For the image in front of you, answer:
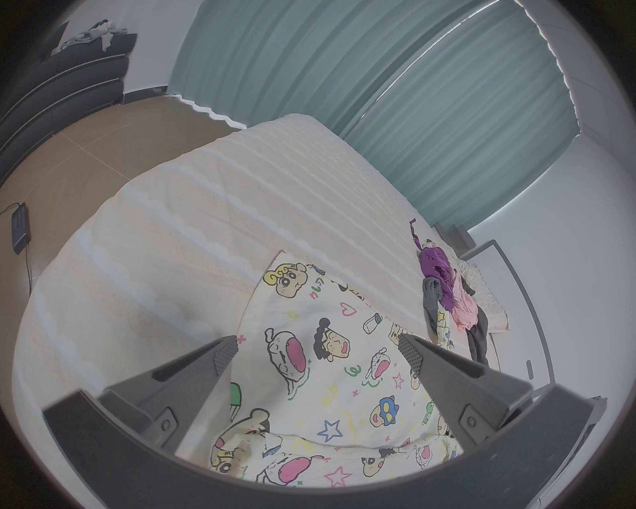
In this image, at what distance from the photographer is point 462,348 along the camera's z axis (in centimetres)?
43.7

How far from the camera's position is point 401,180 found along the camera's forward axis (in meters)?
1.369

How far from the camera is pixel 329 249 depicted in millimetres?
270

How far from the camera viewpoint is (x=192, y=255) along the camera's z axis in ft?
0.468

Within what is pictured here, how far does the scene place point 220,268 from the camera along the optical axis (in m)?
0.155

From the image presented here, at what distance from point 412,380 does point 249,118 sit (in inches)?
67.96

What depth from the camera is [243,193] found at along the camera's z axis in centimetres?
22.5

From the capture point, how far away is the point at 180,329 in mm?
106

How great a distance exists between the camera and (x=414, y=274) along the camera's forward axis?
44.5 cm

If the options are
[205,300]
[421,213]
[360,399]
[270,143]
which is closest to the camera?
[205,300]

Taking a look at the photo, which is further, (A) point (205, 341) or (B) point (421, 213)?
(B) point (421, 213)

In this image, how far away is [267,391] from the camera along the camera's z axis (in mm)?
104

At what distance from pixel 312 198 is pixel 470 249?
2017 millimetres

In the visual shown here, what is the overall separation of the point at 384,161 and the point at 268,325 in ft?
5.016

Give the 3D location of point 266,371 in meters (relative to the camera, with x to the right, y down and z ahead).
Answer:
(-0.039, 0.091, 0.115)

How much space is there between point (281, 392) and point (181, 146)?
122.3cm

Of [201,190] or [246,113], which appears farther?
[246,113]

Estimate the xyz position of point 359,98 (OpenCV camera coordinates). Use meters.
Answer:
(0.299, -1.110, 0.943)

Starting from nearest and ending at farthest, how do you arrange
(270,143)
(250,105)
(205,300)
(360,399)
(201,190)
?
(205,300) → (360,399) → (201,190) → (270,143) → (250,105)

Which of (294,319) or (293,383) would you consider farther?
(294,319)

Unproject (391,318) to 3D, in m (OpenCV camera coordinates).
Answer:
(0.128, 0.110, 0.274)

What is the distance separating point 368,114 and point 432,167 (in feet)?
2.350

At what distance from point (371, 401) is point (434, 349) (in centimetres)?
16.7
